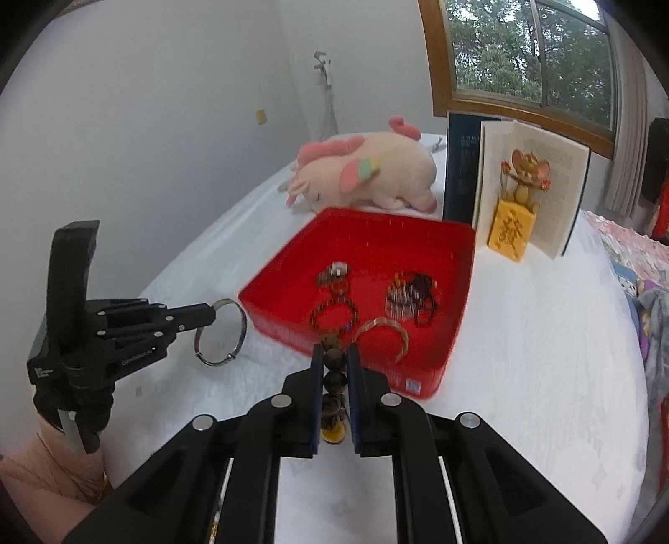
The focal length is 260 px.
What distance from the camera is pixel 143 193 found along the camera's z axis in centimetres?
86.4

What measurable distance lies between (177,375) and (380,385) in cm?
34.4

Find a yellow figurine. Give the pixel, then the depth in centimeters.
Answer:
(512, 225), 32.1 centimeters

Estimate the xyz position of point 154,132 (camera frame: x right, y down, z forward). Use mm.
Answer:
(-820, -693, 797)

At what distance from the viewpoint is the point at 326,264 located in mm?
420

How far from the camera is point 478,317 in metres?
0.289

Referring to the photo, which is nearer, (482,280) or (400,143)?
(482,280)

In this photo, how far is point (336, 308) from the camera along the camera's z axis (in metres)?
0.347

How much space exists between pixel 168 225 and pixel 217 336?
0.998m

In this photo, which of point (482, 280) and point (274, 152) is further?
point (274, 152)

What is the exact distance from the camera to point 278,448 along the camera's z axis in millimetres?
61

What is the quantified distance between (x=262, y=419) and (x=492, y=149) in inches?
15.08

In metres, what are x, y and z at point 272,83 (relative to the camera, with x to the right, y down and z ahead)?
(-0.410, -1.336, 1.282)

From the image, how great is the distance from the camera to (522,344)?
0.244 metres

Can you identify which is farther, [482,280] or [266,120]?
[266,120]

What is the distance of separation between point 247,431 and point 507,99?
2.052 m

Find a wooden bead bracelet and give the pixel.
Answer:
(335, 377)

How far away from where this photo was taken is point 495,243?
364mm

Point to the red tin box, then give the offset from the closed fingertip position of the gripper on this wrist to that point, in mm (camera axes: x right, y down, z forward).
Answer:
(418, 377), offset (71, 42, 73)

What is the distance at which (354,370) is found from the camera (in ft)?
0.309
